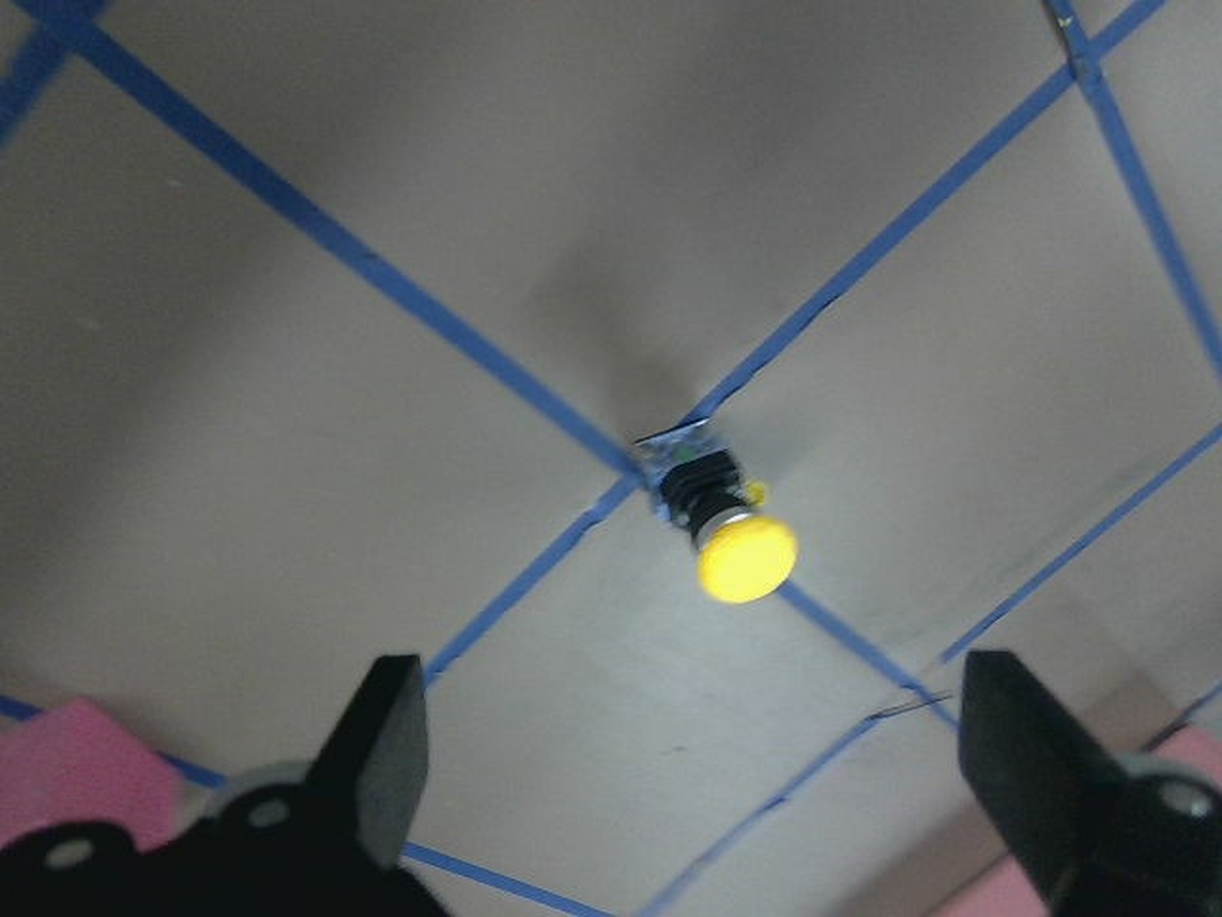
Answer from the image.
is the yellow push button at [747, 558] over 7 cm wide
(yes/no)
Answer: no
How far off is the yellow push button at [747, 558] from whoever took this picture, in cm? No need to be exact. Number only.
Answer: 32
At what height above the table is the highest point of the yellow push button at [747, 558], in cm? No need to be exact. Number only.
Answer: 8
